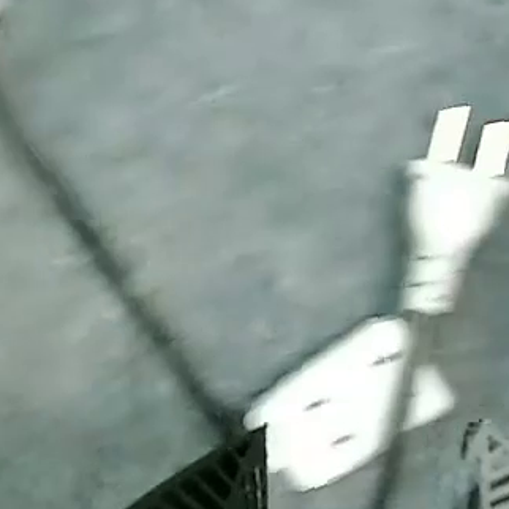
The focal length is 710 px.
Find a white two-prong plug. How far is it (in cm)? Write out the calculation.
Pixel: (457, 199)
Edge pixels: (456, 297), (465, 106)
Span in pixels = sqrt((465 - 456)^2 + (297 - 106)^2) = 191 px
Real span ≈ 5.1 cm
Distance = focal length * real span / span in pixels = 710 * 5.1 / 191 = 19.0 cm
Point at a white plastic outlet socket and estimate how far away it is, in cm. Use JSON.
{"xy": [324, 416], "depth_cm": 19.1}
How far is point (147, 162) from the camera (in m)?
0.197
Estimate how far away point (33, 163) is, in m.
0.200
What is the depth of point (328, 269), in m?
0.200
